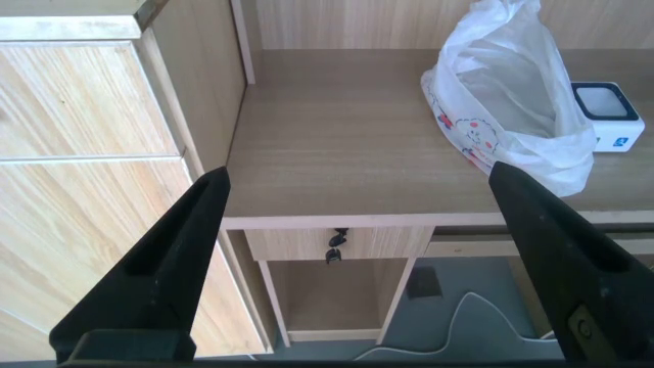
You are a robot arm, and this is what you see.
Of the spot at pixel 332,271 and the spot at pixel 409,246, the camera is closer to the spot at pixel 409,246.
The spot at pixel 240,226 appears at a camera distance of 0.469 m.
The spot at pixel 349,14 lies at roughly 0.692 m from the camera.
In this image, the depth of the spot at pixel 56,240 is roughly 0.495 m.
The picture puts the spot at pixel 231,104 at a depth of 0.554 m.
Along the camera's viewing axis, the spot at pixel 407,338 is 1.031 m out.
